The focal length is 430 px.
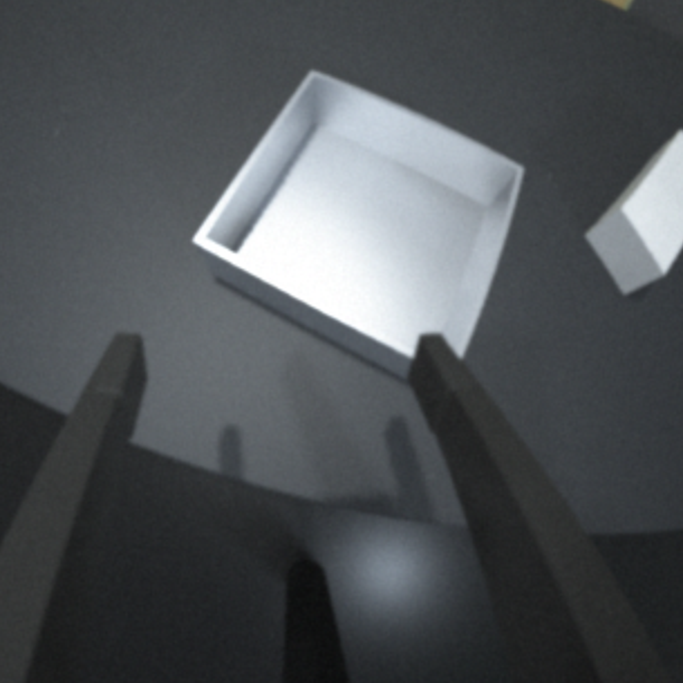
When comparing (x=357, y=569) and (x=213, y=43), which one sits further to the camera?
(x=357, y=569)

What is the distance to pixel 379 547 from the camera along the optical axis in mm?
931

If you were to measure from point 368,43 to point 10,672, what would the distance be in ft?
1.138

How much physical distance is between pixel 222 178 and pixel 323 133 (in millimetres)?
68

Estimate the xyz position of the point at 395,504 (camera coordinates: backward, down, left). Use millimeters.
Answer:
(-209, 84, -30)

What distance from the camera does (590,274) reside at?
0.802ft

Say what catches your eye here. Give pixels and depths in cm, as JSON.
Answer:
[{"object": "tray", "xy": [366, 222], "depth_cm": 22.8}, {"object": "block", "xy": [655, 216], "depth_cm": 21.1}]

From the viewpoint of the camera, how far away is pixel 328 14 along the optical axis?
0.259 meters

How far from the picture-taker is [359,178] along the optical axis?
0.232 m

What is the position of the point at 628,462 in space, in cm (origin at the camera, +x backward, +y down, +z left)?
(-22.8, 8.4, -18.5)

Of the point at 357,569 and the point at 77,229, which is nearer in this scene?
the point at 77,229

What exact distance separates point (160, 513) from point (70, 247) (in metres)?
0.852

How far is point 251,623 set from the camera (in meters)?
0.864

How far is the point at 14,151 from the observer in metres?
0.212

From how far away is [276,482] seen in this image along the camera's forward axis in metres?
0.204

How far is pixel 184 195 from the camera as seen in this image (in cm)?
22.2

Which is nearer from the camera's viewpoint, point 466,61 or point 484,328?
point 484,328

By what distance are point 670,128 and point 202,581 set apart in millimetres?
1121
